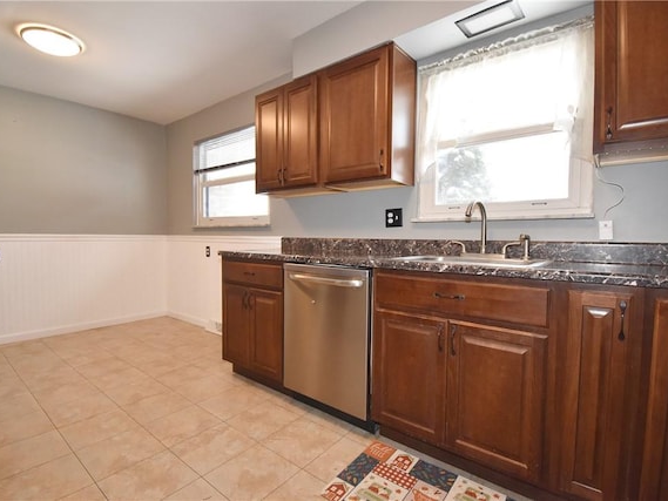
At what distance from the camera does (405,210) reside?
2238 mm

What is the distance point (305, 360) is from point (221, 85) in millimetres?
2647

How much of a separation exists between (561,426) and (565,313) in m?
0.41

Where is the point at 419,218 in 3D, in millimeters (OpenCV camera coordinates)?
(543, -200, 2164)

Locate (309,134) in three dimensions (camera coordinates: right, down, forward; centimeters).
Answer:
(-16, -78, 232)

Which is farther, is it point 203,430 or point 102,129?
point 102,129

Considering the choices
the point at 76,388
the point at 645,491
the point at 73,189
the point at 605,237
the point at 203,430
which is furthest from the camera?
the point at 73,189

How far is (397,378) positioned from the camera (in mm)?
1642

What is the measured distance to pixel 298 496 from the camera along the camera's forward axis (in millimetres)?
1391

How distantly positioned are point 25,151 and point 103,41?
167 centimetres

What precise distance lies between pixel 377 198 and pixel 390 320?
3.29 feet

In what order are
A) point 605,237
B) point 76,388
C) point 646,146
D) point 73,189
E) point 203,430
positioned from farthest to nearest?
point 73,189 → point 76,388 → point 203,430 → point 605,237 → point 646,146

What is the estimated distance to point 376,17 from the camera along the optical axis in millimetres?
1983

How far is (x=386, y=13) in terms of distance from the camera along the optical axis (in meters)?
1.93

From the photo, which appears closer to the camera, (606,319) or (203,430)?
(606,319)

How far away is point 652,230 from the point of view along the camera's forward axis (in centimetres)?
148

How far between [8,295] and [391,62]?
3945 mm

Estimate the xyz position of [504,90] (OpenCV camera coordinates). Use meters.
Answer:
(0.95, -0.89, 1.89)

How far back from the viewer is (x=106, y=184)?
3.92 m

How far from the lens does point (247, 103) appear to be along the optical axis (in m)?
3.37

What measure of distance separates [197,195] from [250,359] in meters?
2.36

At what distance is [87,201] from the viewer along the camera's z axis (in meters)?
3.79

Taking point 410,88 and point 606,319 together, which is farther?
point 410,88
